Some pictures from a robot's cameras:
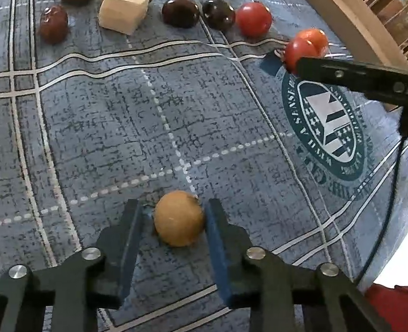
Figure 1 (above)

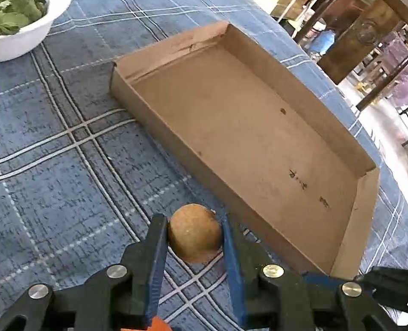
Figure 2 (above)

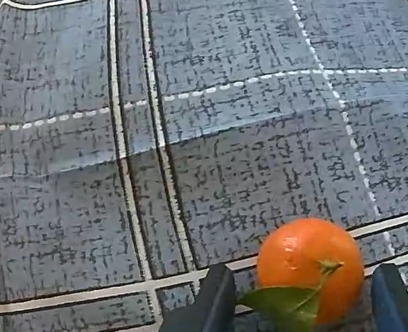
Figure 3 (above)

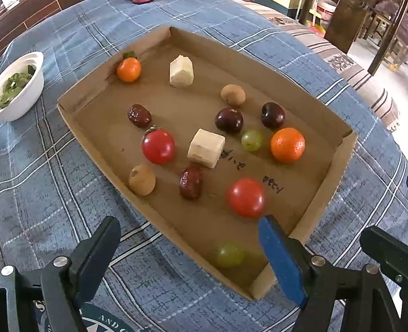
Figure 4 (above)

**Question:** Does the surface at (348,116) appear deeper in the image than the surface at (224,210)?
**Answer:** yes

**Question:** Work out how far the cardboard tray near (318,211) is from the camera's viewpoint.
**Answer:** 16.2 centimetres

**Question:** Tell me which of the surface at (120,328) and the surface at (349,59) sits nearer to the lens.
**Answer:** the surface at (120,328)

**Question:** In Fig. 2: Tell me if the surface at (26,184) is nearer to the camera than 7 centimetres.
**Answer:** no

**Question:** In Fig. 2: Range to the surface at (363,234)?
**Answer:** 25.0 centimetres

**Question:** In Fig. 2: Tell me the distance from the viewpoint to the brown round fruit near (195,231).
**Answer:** 11.1 centimetres

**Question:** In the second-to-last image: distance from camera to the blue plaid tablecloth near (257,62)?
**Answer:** 16.1 centimetres

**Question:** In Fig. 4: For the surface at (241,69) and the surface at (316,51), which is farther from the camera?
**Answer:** the surface at (316,51)

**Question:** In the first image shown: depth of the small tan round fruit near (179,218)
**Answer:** 11.2 centimetres

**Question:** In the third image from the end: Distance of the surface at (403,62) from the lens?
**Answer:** 67.7 centimetres

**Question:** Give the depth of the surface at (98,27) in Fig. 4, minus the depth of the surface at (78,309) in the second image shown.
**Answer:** 28.1 centimetres

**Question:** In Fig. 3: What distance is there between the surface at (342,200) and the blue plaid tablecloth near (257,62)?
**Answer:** 6.8 centimetres

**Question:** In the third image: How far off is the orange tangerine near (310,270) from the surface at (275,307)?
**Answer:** 1.4 centimetres

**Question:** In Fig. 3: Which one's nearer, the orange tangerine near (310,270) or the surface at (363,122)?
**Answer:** the orange tangerine near (310,270)

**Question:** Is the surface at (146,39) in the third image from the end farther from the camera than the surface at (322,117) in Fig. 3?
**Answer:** yes

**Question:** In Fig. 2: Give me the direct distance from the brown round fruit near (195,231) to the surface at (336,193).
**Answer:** 25.8 centimetres

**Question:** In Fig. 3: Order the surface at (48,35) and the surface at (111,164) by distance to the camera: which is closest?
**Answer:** the surface at (111,164)

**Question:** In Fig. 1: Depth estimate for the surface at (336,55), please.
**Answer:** 26.2 centimetres

